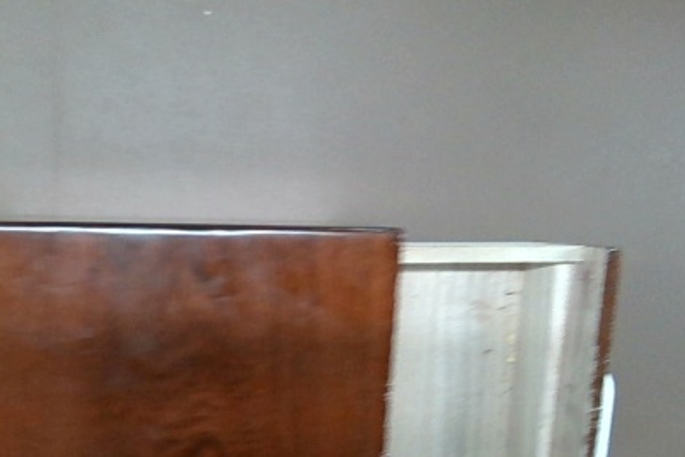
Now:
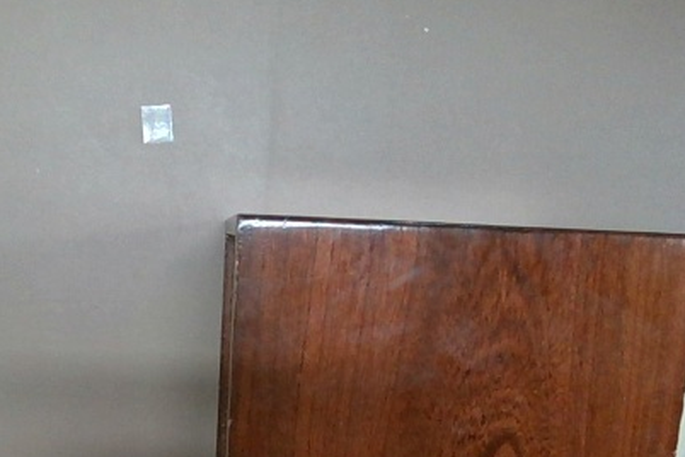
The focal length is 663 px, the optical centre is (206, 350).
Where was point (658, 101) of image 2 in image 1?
[455, 81]
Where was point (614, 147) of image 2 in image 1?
[412, 130]
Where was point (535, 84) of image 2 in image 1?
[326, 66]
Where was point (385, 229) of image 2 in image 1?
[57, 231]
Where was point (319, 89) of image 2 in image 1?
[101, 78]
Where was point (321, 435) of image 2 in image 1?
[15, 443]
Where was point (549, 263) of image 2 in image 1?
[234, 262]
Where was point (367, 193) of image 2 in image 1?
[159, 184]
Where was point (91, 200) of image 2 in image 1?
out of view
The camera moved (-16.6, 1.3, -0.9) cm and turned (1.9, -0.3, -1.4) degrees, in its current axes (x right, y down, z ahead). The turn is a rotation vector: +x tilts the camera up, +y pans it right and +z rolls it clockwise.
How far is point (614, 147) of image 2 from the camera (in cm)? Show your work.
In image 1: (412, 130)
Lens distortion: small
Without the rotation = (412, 130) rotated by (-1.9, 0.3, 1.4) degrees = (419, 159)
Disparity in x = 419 - 614 = -195 px
Pixels from centre = 419 - 206 = 213 px
Depth = (focal length * move right - pixels from centre * move ahead) / disparity = (663 * (-16.6) - 213 * (-0.9)) / (-195) = (-11005.8 - (-191.7)) / (-195) = -10814.1 / (-195) = 55.5 cm
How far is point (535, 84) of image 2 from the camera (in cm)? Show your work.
In image 1: (326, 66)
Lens distortion: small
Without the rotation = (326, 66) rotated by (-1.9, 0.3, 1.4) degrees = (335, 94)
Disparity in x = 335 - 535 = -200 px
Pixels from centre = 335 - 206 = 129 px
Depth = (focal length * move right - pixels from centre * move ahead) / disparity = (663 * (-16.6) - 129 * (-0.9)) / (-200) = (-11005.8 - (-116.1)) / (-200) = -10889.7 / (-200) = 54.4 cm
